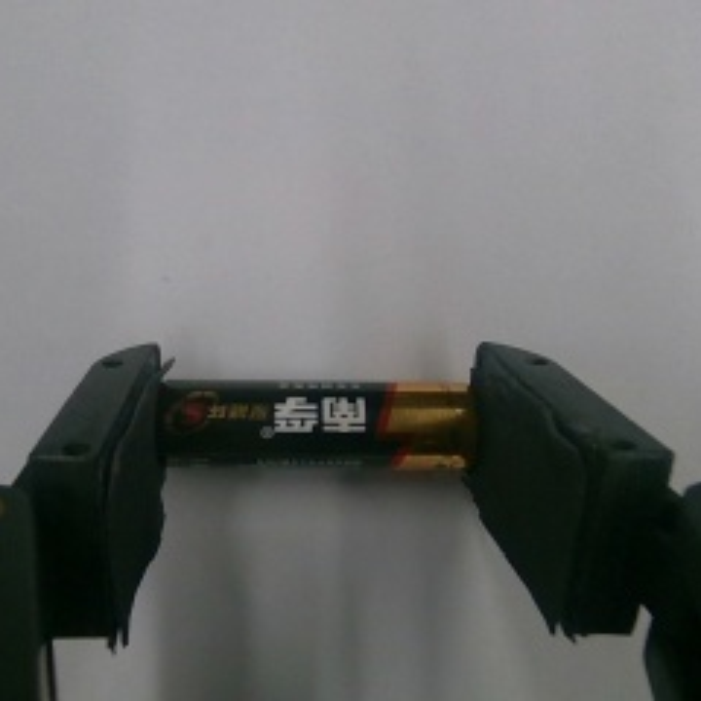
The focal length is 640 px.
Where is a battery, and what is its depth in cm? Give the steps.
Pixel: (273, 424)
Endpoints: (162, 423), (474, 427)
Apparent size = sqrt((474 - 162)^2 + (427 - 423)^2) = 312 px
Actual size ≈ 4.2 cm
Distance = focal length * actual size / apparent size = 640 * 4.2 / 312 = 8.6 cm
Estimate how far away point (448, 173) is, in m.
0.122
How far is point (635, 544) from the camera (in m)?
0.065
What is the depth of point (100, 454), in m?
0.065
